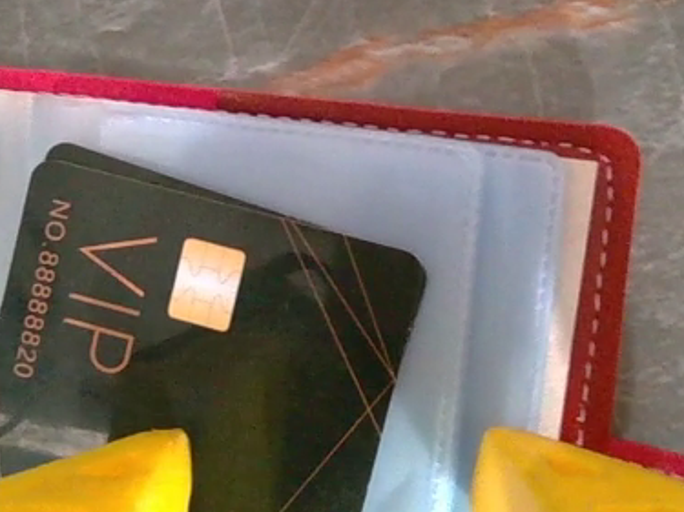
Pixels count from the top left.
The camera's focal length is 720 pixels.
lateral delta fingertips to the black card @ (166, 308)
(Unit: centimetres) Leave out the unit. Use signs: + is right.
-2.4

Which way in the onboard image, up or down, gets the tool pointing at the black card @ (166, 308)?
up

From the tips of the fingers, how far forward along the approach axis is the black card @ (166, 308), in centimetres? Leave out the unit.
1.3

